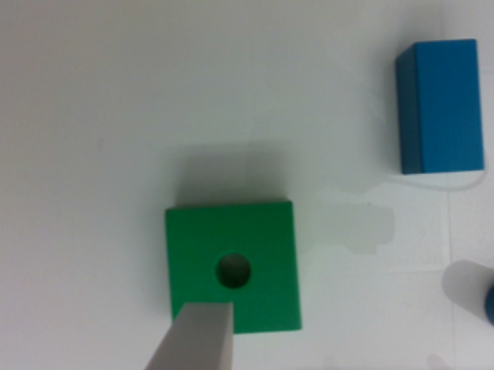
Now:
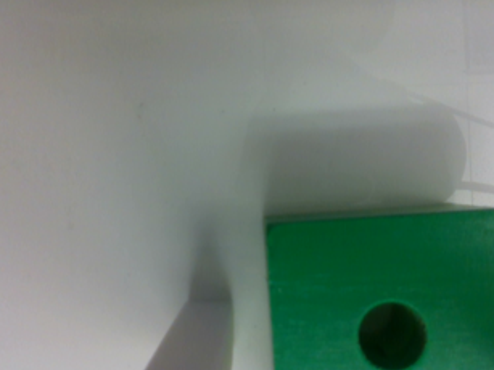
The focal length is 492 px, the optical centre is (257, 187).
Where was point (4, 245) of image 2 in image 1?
[20, 221]
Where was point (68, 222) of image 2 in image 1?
[58, 208]
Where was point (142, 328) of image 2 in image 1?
[102, 271]
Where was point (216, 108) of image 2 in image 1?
[146, 140]
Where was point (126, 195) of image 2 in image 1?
[92, 192]
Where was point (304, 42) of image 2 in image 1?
[199, 101]
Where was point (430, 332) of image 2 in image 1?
[253, 267]
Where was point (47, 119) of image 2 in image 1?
[45, 147]
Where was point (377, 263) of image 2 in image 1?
[225, 230]
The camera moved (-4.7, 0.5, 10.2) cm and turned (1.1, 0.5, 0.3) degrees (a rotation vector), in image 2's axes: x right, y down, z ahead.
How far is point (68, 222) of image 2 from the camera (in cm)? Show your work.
In image 1: (58, 208)
Lens distortion: small
Corrected for the turn = (58, 208) rotated by (-1.1, -0.5, -0.3) degrees = (53, 219)
Shift in x = 53 - 68 = -15 px
Pixels from centre = 53 - 257 = -204 px
Depth = (focal length * move right - pixels from centre * move ahead) / shift = (492 * (-4.7) - (-204) * 10.2) / (-15) = (-2312.4 - (-2080.8)) / (-15) = -231.6 / (-15) = 15.4 cm
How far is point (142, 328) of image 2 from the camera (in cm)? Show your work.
In image 1: (102, 271)
Lens distortion: small
Corrected for the turn = (102, 271) rotated by (-1.1, -0.5, -0.3) degrees = (97, 282)
Shift in y = 282 - 328 = -46 px
Pixels from centre = 282 - 187 = 95 px
Depth = (focal length * move down - pixels from centre * move ahead) / shift = (492 * 0.5 - 95 * 10.2) / (-46) = (246 - 969) / (-46) = -723 / (-46) = 15.7 cm
